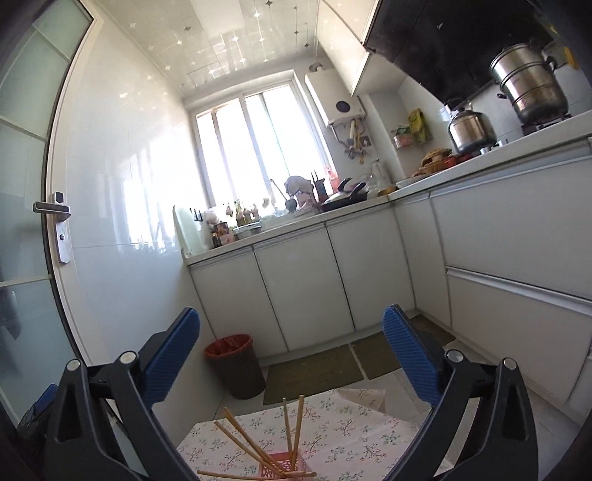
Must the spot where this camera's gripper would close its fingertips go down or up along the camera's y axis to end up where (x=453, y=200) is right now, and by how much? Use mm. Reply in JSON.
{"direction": "up", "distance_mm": 190}

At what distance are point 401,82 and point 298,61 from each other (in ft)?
3.285

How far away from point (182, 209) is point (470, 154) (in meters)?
1.568

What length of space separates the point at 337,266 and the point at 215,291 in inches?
26.99

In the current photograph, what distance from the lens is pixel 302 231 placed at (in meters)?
1.183

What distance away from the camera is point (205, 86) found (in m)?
1.664

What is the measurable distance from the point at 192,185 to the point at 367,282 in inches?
55.83

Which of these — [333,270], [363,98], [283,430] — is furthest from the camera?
[363,98]

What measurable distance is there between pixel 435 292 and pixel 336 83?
1.684 meters

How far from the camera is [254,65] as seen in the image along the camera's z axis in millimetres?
1597

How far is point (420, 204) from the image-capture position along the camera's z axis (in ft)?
2.869

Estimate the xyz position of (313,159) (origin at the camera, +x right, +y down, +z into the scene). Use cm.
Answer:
(17.7, -71.8, 182.3)

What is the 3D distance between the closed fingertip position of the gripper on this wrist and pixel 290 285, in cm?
108.4

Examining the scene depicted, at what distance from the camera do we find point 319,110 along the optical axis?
1.653 m

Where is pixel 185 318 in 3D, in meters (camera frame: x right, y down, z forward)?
(-0.049, 0.034, 0.093)

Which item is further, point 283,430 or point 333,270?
point 333,270

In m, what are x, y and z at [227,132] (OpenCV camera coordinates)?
(-0.595, -1.025, 1.852)

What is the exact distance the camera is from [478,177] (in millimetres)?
476

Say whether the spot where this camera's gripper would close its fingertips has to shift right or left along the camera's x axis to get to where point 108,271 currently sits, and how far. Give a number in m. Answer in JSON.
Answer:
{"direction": "left", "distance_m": 0.632}

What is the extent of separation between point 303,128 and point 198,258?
1.411 m

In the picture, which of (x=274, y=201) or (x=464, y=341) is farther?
(x=274, y=201)

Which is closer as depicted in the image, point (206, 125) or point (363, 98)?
point (363, 98)

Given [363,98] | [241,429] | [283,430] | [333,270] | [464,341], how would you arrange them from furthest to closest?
[363,98], [333,270], [464,341], [283,430], [241,429]

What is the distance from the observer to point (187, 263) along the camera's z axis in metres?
1.183

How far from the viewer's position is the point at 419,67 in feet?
2.635

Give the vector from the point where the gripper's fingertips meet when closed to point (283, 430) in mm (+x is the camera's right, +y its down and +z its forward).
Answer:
(-24, 428, 303)

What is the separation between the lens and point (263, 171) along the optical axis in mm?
1834
